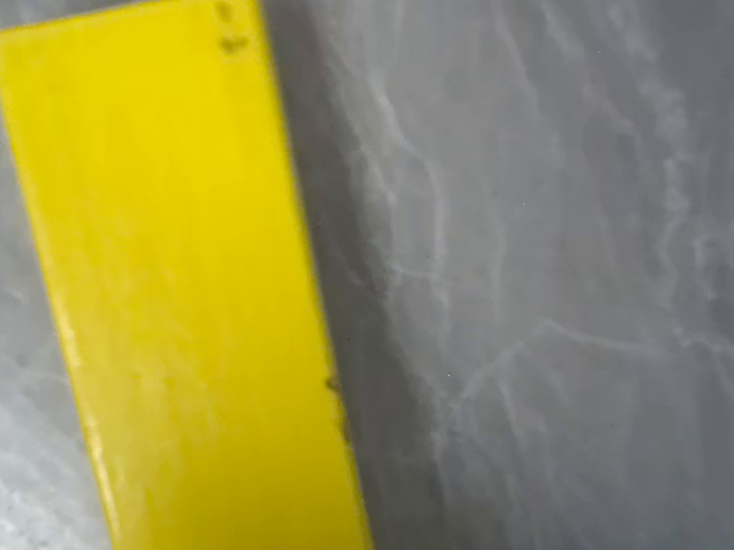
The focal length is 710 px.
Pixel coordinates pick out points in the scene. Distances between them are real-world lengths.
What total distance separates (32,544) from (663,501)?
9.1 cm

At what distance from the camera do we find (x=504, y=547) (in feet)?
0.338

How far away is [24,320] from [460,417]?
0.199 ft

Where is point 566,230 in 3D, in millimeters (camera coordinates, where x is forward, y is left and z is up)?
(101, -28, 6)

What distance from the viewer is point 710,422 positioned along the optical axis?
10.5 centimetres

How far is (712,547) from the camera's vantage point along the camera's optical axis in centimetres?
10.6

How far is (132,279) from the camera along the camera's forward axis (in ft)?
0.273

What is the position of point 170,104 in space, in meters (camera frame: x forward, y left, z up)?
(0.082, 0.022, 0.018)

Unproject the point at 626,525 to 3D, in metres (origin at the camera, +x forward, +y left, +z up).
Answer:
(0.104, -0.039, -0.035)

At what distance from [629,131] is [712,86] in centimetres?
1.3

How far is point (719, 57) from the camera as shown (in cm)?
10.2

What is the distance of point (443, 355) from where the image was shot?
10.1 centimetres

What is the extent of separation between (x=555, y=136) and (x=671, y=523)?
0.185 feet

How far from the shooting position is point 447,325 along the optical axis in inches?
3.95

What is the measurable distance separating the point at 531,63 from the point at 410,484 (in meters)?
0.057

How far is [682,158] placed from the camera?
0.335ft

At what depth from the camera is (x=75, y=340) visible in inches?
3.29
